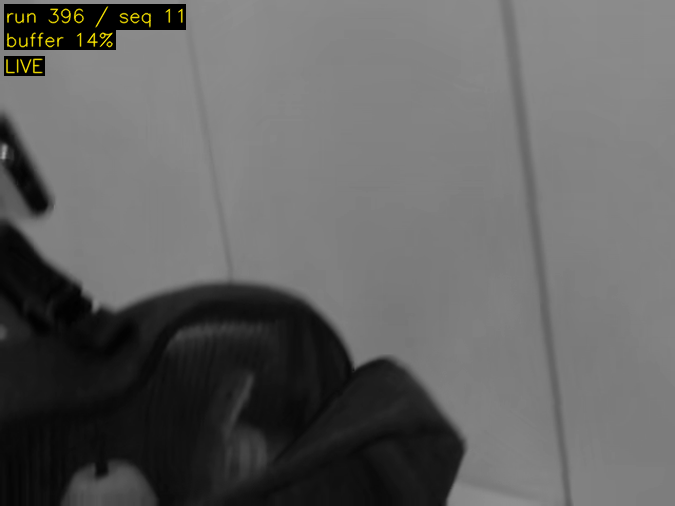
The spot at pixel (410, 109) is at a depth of 50.3 centimetres.
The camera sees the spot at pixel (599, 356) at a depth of 43.2 centimetres.
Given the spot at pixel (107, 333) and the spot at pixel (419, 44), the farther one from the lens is the spot at pixel (419, 44).
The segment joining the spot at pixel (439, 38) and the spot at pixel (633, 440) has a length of 31.2 centimetres.
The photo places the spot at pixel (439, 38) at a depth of 47.7 centimetres.
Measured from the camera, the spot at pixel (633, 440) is 42.4 centimetres away.
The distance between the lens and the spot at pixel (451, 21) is 46.8 centimetres.
